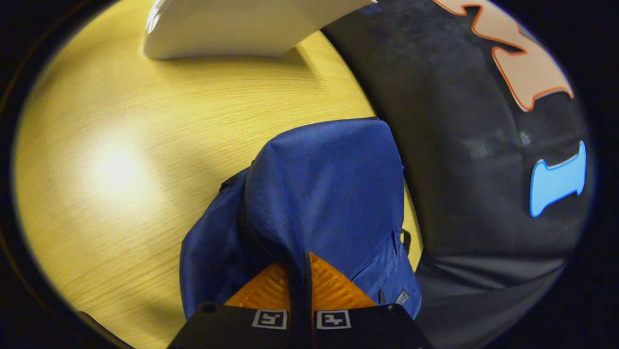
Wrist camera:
Q: Camera distance of the spot at pixel (214, 187)?
Options: 0.195 metres | 0.133 metres
A: 0.133 metres
Q: Depth check: is the spot at pixel (459, 118) in front of the spot at pixel (447, 272) from the camera's point of view?
Options: Yes | No
A: Yes
Q: Give me the direct distance from the spot at pixel (270, 125) to the spot at pixel (214, 187).
Options: 0.056 metres | 0.098 metres | 0.170 metres
A: 0.098 metres
Q: How much distance separates the camera from the spot at pixel (270, 125)?
Options: 0.296 metres | 0.194 metres
A: 0.194 metres
Q: Of the spot at pixel (217, 93) and the spot at pixel (347, 108), which has the smaller depth?
Options: the spot at pixel (347, 108) | the spot at pixel (217, 93)
A: the spot at pixel (217, 93)
Q: Report the depth value at the spot at pixel (366, 39).
Options: 0.938 metres | 0.469 metres | 0.331 metres | 0.663 metres
A: 0.331 metres
